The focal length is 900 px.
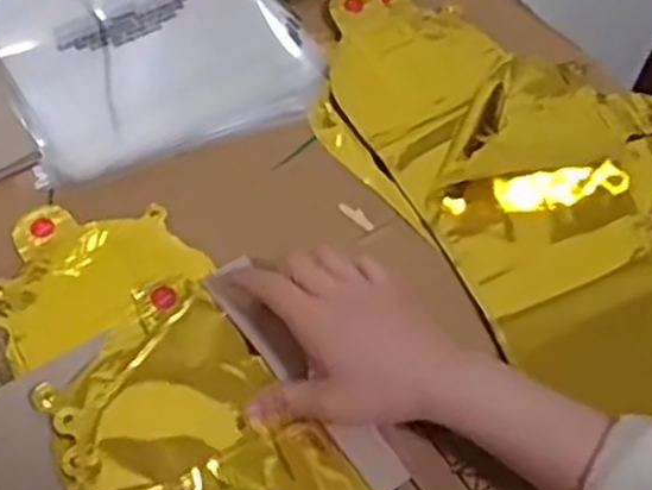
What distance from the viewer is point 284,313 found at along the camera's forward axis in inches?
20.05

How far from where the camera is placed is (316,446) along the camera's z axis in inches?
20.25

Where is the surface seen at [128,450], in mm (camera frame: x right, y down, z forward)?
(-110, 111, 498)

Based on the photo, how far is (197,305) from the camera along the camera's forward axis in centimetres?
54.4

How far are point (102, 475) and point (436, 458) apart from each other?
183 millimetres

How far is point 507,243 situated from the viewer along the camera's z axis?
0.60 metres

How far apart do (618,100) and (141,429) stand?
0.41 m

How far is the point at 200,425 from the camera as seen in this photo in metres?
0.51

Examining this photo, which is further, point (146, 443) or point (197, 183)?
point (197, 183)

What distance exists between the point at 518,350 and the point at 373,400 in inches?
4.32

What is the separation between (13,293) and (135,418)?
11.5 cm

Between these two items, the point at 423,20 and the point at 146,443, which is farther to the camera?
the point at 423,20

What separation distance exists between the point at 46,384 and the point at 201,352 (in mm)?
90

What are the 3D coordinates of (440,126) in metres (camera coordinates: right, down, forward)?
(0.078, -0.085, 0.642)

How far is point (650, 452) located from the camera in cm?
45.3

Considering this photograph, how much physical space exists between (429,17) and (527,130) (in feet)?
0.41

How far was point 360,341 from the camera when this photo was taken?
0.50 meters

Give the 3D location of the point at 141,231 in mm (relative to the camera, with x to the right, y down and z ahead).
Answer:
(-119, -9, 569)

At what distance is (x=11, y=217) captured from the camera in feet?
1.91

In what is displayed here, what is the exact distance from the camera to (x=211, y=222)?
717 mm
